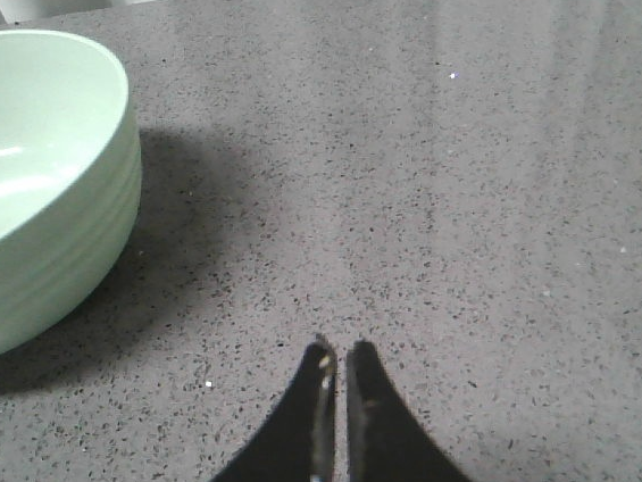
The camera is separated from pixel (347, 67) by 16.9 in.
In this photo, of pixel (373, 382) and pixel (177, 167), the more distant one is pixel (177, 167).
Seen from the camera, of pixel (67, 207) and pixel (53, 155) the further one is pixel (53, 155).
